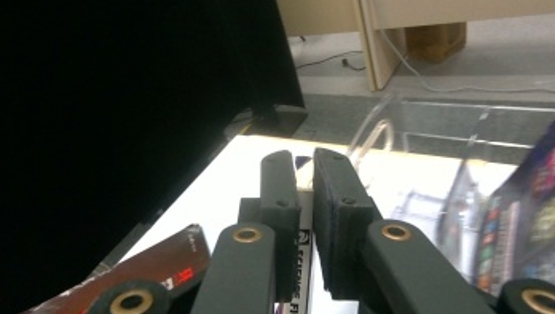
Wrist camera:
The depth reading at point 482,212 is 0.35m.
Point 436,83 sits 1.69m from the camera.
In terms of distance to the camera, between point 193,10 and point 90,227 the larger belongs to point 193,10.
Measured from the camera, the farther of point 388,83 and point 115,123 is point 388,83.
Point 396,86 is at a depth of 1.78m.
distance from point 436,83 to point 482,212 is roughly 1.51m
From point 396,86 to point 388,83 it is 0.06m.
